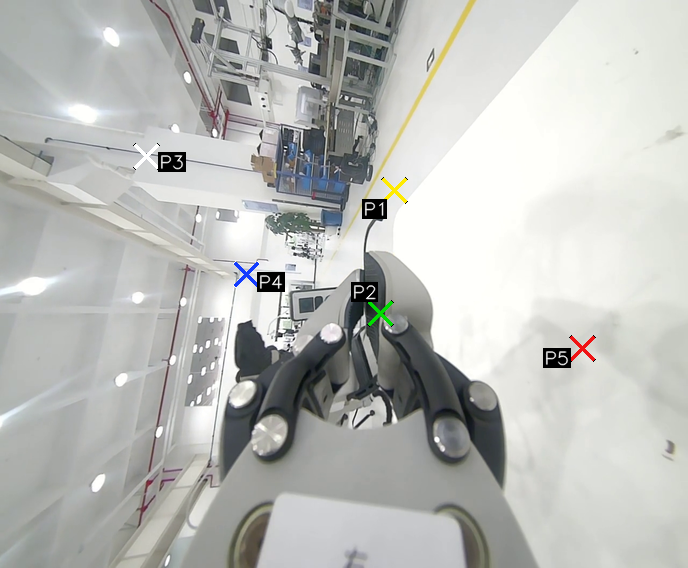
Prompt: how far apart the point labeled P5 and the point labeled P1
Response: 2.56 m

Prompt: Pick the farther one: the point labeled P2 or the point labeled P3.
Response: The point labeled P3

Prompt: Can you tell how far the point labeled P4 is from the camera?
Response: 6.94 m

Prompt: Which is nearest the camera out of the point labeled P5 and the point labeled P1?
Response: The point labeled P5

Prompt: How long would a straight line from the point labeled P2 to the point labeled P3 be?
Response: 6.04 m

